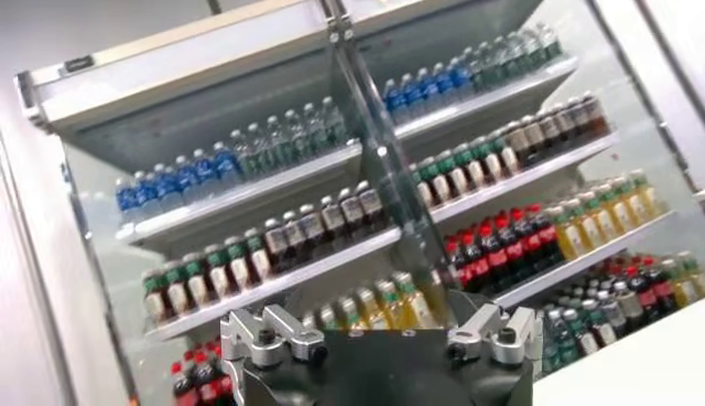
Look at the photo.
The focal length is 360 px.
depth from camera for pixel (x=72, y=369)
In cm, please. The camera is 162.1 centimeters from pixel (x=72, y=369).
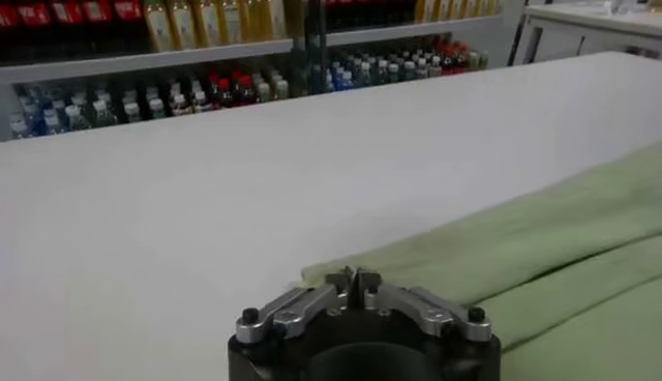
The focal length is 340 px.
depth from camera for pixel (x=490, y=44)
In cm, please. The camera is 164.4 centimeters from pixel (x=490, y=44).
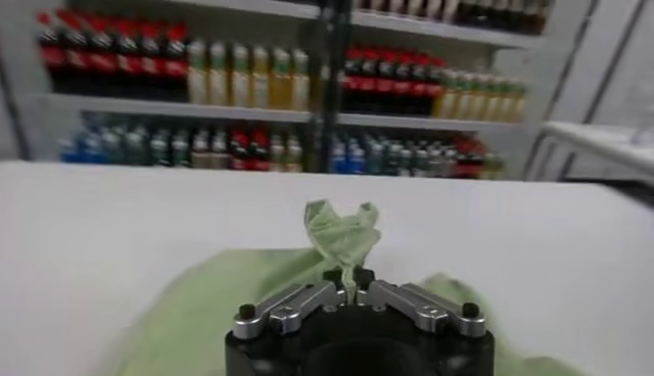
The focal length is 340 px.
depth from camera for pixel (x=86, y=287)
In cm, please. The camera is 33.0 centimeters from pixel (x=86, y=287).
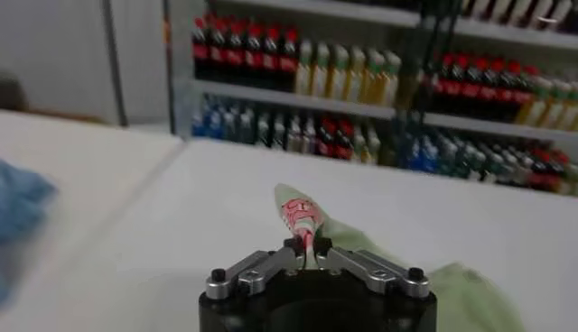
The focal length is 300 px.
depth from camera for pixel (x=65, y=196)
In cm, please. The camera is 40.1 centimeters from pixel (x=65, y=196).
